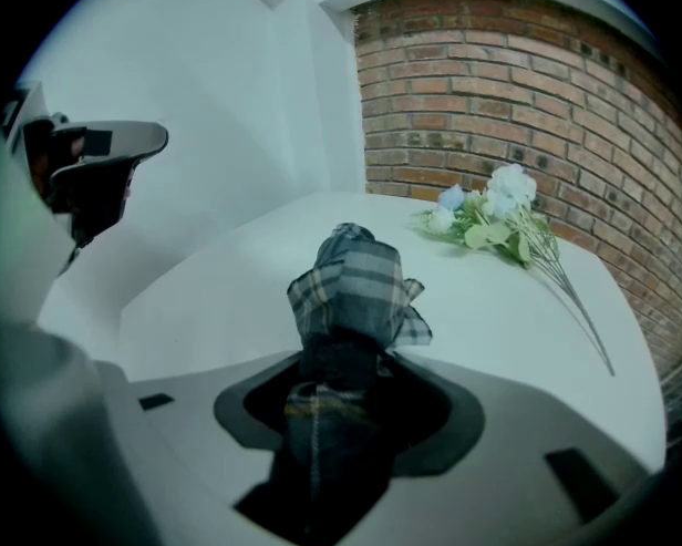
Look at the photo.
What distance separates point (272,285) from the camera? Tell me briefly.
0.189 meters or so.
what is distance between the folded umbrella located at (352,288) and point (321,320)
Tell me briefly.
Straight line: 0.026 meters.
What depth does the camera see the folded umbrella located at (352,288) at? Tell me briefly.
Close to 0.087 meters.
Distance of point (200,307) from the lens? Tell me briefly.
Its depth is about 0.174 meters.
